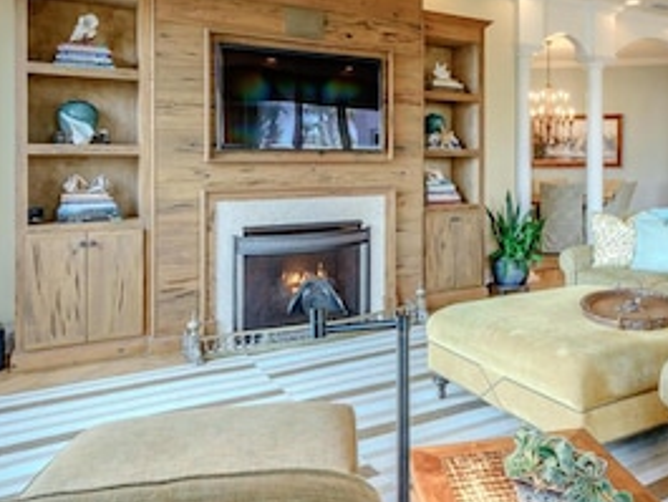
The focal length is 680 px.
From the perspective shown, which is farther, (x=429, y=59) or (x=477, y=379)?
(x=429, y=59)

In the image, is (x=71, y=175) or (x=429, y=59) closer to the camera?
(x=71, y=175)

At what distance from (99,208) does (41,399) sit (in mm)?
1070

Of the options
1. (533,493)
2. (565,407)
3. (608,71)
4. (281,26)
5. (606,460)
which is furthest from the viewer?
(608,71)

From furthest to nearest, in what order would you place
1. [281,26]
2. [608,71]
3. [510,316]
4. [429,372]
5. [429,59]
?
[608,71] > [429,59] > [281,26] > [429,372] > [510,316]

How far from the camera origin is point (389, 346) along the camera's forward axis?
4.34m

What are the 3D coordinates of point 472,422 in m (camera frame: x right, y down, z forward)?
(0.63, 0.74, 2.99)

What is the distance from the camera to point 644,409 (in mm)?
2475

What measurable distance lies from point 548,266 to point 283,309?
374cm

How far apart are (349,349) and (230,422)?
7.50 feet

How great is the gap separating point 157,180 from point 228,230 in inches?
19.5

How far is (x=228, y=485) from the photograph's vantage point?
0.81m

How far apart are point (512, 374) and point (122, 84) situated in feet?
9.89

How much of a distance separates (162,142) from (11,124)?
34.2 inches

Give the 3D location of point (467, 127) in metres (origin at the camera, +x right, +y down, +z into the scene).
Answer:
(1.13, -1.03, 5.47)

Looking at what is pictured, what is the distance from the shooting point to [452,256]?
518 centimetres

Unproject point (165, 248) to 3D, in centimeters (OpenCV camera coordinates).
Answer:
(-91, -4, 420)

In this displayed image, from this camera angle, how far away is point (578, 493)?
1.19 metres

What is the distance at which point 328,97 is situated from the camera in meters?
4.46

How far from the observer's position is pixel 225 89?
13.8 feet

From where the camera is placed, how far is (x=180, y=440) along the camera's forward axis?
6.35 ft

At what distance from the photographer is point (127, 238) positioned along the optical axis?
164 inches

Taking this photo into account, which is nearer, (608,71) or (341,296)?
(341,296)
